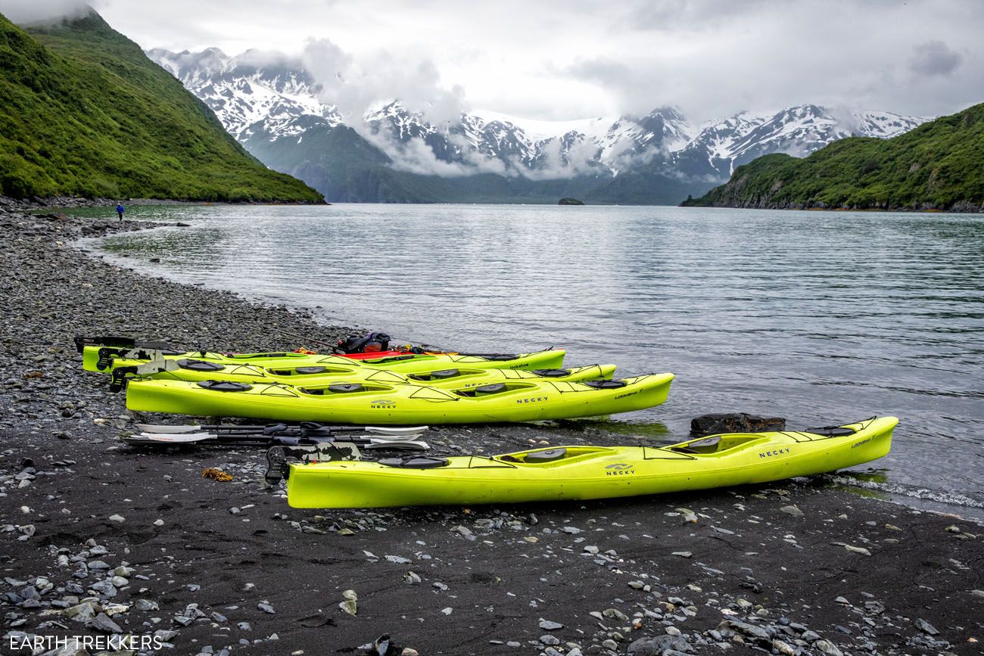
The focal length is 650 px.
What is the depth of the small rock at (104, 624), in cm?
480.1
